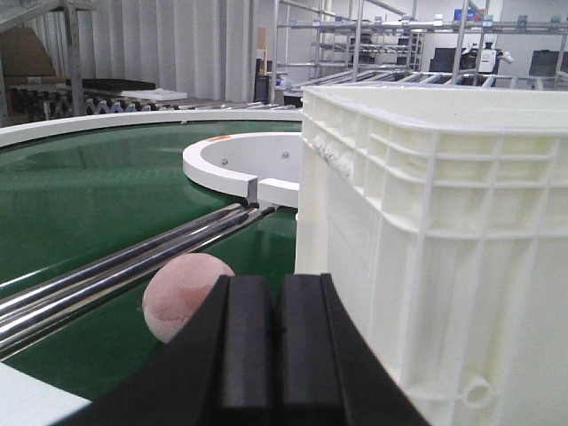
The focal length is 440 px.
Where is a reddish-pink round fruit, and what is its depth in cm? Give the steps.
Pixel: (183, 295)
Endpoints: (146, 324), (212, 256)
Size in pixels = sqrt((212 - 146)^2 + (324 - 256)^2) = 95 px
Actual size ≈ 7.7 cm
Depth = focal length * actual size / size in pixels = 440 * 7.7 / 95 = 35.7 cm
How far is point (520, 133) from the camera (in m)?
0.189
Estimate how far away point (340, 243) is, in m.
0.368
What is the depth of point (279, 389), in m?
0.080
